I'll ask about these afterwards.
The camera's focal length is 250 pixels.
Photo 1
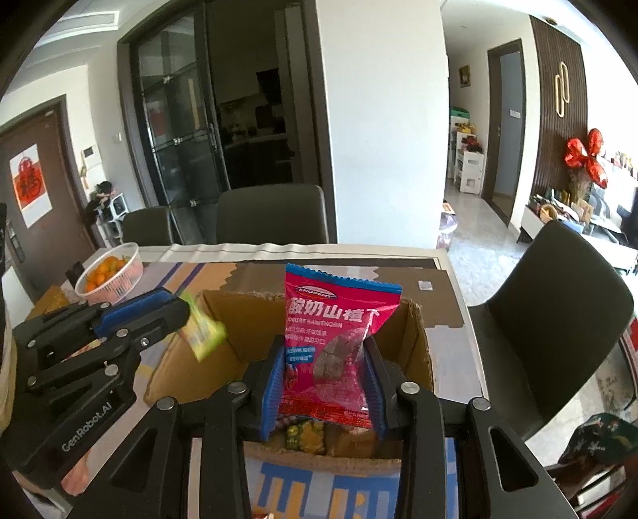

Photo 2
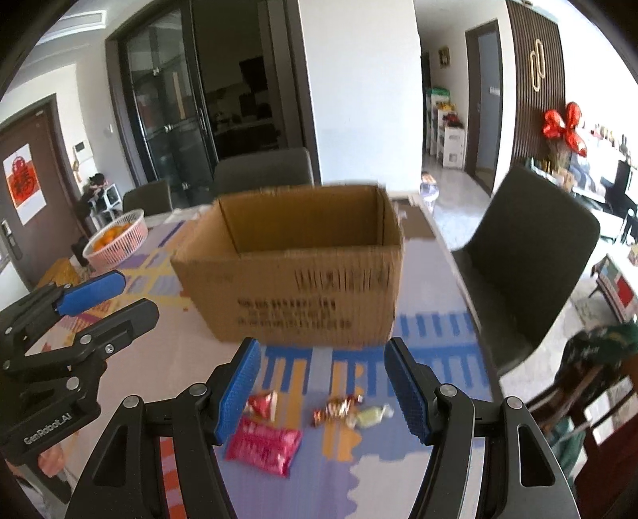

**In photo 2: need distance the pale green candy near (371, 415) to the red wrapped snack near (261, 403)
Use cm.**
11.7 cm.

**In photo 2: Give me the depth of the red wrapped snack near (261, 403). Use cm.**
23.5 cm.

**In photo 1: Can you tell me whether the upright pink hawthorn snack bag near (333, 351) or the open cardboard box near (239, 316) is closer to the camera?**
The upright pink hawthorn snack bag.

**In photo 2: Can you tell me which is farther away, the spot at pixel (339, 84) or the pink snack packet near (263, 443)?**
The spot at pixel (339, 84).

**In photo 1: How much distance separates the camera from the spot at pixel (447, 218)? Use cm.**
171.2 cm.

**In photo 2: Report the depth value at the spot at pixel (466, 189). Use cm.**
240.4 cm.

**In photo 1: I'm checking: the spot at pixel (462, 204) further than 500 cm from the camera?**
No.

